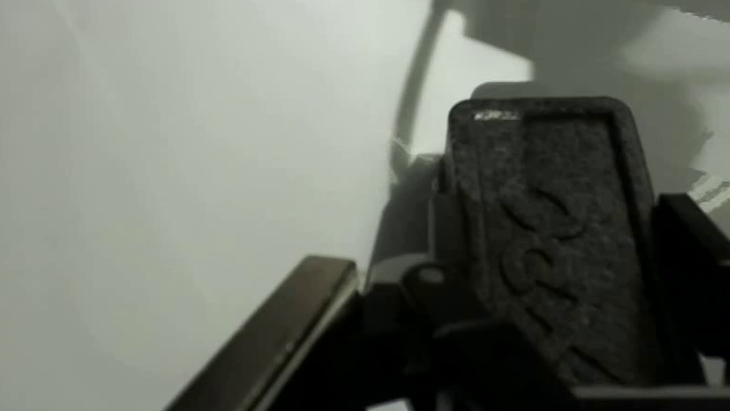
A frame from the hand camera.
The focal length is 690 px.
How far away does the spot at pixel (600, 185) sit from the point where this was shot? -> Approx. 16.3 cm.
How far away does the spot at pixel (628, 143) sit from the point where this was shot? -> Approx. 16.7 cm.
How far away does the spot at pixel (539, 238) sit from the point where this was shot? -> Approx. 15.6 cm.
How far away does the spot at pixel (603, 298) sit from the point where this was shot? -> Approx. 14.8 cm.
